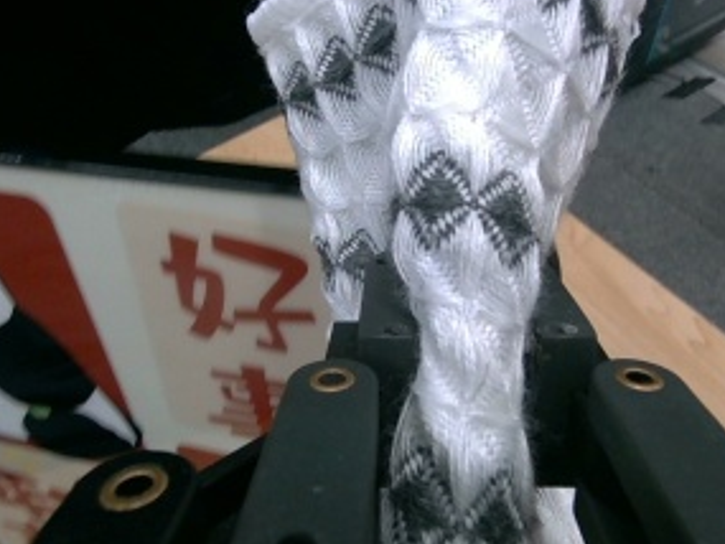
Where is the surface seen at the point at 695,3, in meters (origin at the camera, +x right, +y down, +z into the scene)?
(0.937, -0.756, 1.461)

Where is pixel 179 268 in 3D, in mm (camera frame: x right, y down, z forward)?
(-54, -1, 170)

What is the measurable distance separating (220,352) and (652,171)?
1.448 metres

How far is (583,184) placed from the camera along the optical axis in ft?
4.493

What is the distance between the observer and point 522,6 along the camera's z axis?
0.069 m

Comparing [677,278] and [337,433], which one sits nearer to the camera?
[337,433]

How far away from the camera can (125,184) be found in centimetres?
15.6

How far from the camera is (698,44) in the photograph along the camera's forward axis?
1.599 m

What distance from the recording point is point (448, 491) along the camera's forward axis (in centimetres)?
7.2

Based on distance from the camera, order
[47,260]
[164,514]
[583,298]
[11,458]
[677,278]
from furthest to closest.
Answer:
[677,278]
[583,298]
[11,458]
[47,260]
[164,514]

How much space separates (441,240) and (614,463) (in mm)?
34

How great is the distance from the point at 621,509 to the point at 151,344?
0.548 ft

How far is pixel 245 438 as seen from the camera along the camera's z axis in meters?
0.215

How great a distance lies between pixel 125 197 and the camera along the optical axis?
0.159 metres

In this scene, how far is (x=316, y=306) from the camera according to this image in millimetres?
163

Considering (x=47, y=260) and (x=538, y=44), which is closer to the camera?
(x=538, y=44)

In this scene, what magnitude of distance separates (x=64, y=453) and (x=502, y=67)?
26.9 cm

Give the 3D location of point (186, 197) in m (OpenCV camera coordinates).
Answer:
(-0.047, -0.020, 0.152)

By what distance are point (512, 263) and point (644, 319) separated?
1.335 ft

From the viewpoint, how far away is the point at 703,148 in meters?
1.386

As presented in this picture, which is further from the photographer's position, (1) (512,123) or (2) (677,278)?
(2) (677,278)

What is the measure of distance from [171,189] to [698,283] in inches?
50.58

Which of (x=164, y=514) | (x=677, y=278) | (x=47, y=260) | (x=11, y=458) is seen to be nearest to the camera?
(x=164, y=514)
